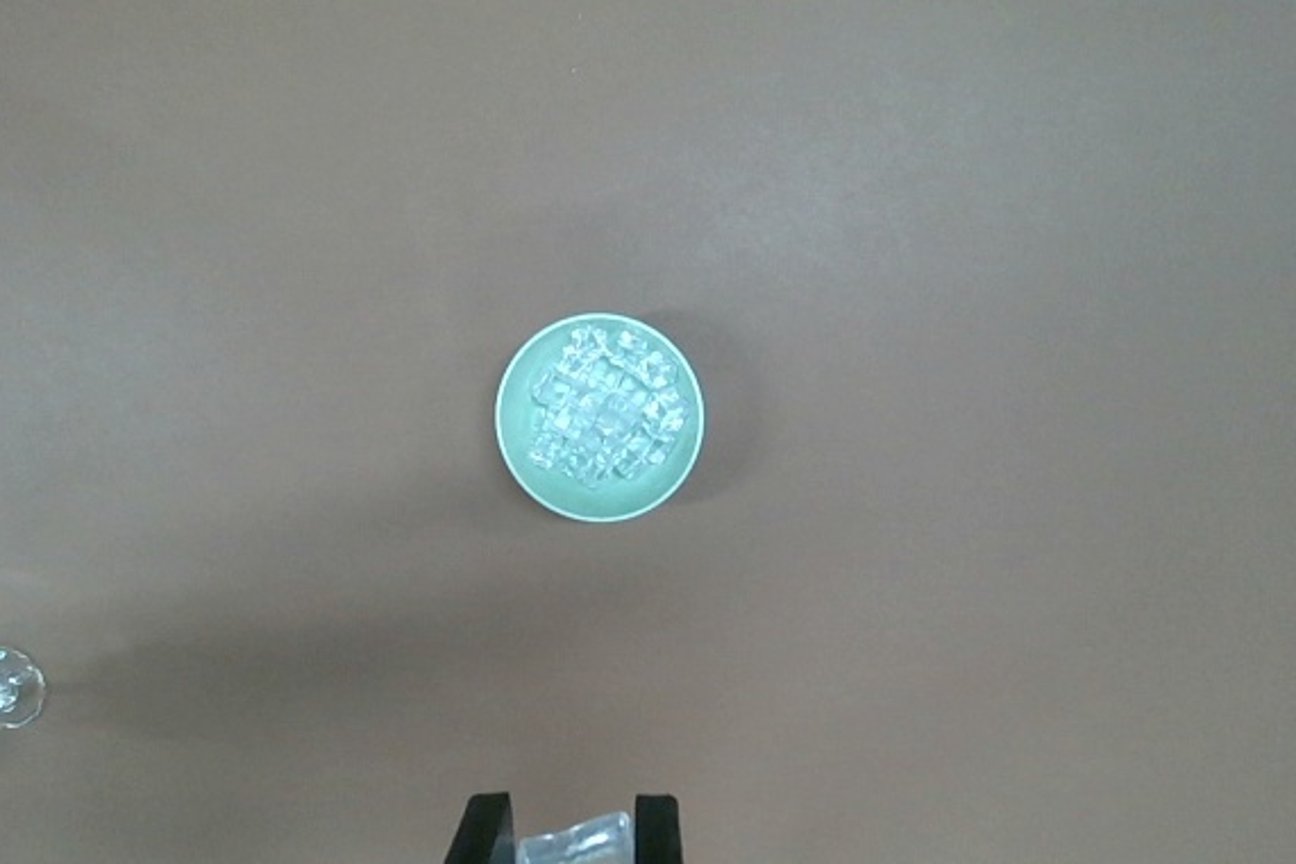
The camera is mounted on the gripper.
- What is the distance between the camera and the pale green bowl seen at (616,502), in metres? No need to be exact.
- 0.59 m
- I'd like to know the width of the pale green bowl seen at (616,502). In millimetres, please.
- 135 mm
